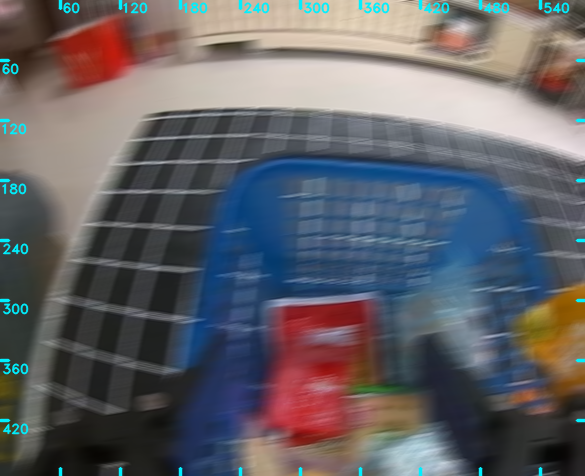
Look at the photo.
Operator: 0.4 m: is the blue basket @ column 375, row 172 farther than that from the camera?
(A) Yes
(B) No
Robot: B
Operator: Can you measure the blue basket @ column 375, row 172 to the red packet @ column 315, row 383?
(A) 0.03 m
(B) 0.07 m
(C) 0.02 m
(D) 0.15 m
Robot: D
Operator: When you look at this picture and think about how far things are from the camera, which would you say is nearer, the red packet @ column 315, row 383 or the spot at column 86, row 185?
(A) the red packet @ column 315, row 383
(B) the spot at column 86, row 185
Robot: A
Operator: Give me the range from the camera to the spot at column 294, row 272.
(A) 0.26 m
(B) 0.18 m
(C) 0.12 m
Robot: A
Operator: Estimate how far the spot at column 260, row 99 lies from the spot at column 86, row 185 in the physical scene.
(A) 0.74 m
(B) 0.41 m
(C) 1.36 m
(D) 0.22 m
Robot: A
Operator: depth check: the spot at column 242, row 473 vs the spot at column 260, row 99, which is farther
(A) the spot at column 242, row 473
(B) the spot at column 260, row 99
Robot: B
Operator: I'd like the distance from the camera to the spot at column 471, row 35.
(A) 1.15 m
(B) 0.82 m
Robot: A
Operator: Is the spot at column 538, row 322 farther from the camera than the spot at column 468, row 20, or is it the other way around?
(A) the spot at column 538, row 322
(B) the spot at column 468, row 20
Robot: B
